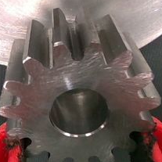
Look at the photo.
How much distance separates the camera from the point at (160, 157)?
About 7.8 cm.

From this vantage point, how far off is the smaller gear seen at (77, 101)?
About 8.7 cm.

The point at (12, 70) is it farther from camera than the point at (21, 9)? Yes or no?
No.

how far away is the point at (27, 99) from the smaller gear seen at (77, 101)
About 1.8 cm.

